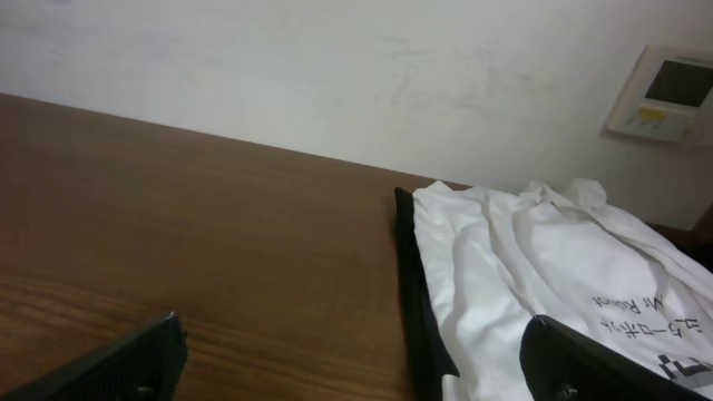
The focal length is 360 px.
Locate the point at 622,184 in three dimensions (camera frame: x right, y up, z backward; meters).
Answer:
(0.447, 0.025, -0.596)

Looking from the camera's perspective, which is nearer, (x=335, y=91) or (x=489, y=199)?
(x=489, y=199)

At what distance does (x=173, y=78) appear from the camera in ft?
1.956

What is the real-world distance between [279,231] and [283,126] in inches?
9.99

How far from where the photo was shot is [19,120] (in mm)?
561

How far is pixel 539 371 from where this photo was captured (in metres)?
0.087

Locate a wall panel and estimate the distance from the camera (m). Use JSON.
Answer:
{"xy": [665, 94], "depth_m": 0.514}

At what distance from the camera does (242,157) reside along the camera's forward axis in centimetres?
57.7

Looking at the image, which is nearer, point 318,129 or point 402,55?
point 402,55

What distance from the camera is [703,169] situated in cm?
56.8

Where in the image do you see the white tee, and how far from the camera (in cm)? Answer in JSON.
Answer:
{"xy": [535, 267], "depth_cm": 38.0}

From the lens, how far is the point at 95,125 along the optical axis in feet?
1.931

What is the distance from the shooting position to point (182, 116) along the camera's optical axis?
0.626m

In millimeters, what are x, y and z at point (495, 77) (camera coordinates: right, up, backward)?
(212, 183, -539)

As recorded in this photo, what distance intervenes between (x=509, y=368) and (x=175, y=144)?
1.820 feet

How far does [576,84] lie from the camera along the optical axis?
1.737ft

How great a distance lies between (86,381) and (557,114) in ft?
2.072

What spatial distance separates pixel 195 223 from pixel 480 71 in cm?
44.7
